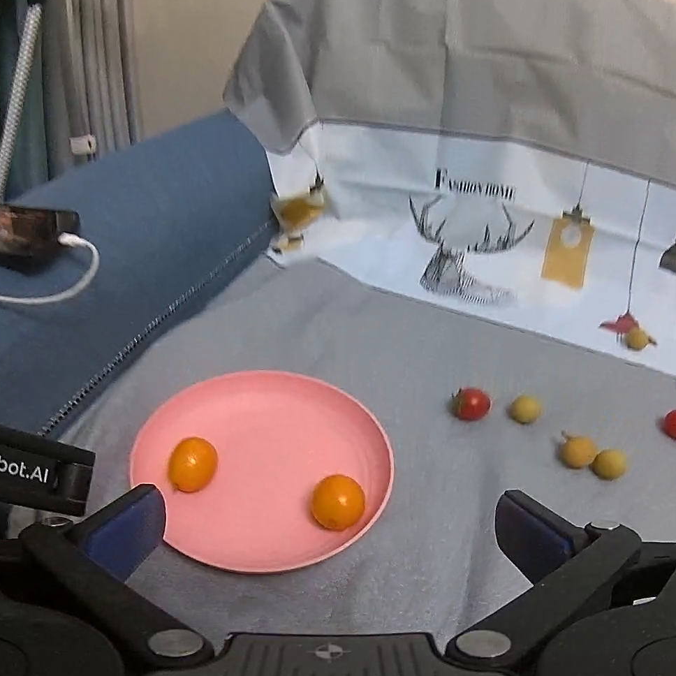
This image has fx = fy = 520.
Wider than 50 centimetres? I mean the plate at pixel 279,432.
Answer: no
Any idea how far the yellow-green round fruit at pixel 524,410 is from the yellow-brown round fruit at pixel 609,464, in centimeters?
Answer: 9.6
